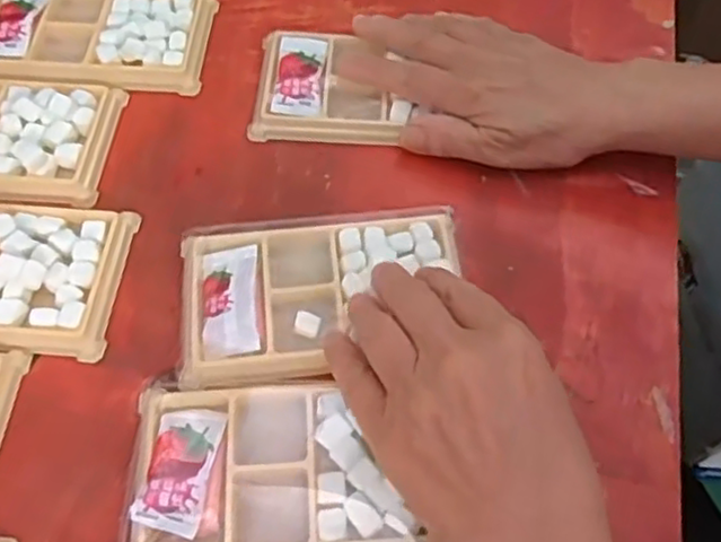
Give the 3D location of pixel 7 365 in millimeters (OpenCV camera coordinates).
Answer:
(-158, 42, 340)

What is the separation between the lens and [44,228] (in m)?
0.37

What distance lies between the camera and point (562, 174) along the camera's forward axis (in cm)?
39.8

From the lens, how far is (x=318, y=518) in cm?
30.8

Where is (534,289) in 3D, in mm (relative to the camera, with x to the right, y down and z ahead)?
(89, 9, 369)

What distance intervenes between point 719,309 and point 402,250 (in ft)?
2.19

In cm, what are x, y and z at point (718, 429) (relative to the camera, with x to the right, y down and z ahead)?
(42.3, 18.5, 86.0)

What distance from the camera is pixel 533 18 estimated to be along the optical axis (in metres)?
0.46

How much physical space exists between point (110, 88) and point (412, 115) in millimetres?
175

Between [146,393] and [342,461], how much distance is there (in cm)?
9.4

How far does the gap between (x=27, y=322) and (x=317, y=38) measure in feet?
0.74

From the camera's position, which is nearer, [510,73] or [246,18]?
[510,73]

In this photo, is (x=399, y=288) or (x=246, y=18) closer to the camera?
(x=399, y=288)

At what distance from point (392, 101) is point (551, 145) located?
9.5 centimetres

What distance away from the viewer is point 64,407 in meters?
0.34

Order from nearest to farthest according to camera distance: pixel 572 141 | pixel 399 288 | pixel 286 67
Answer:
pixel 399 288
pixel 572 141
pixel 286 67

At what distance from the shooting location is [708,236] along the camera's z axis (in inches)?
35.48

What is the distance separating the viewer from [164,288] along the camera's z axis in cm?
36.6

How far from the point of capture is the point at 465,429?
10.30 inches

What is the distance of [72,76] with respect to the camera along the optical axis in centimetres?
42.1

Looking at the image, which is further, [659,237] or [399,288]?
[659,237]

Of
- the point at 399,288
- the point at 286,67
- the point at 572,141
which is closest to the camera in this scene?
the point at 399,288

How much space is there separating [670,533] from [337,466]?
5.64 inches
